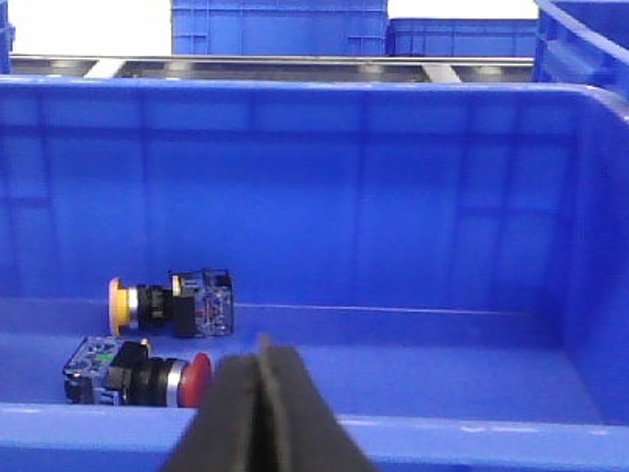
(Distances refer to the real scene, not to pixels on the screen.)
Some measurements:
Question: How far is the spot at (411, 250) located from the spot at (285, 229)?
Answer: 85 mm

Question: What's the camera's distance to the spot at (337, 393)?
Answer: 459 mm

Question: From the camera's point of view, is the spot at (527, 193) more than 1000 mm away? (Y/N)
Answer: N

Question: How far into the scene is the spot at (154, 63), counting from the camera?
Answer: 1129 mm

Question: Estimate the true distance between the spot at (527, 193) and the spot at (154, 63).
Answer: 765 mm

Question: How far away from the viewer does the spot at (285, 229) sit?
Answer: 510 mm

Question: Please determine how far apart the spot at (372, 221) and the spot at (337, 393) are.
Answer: 116 mm

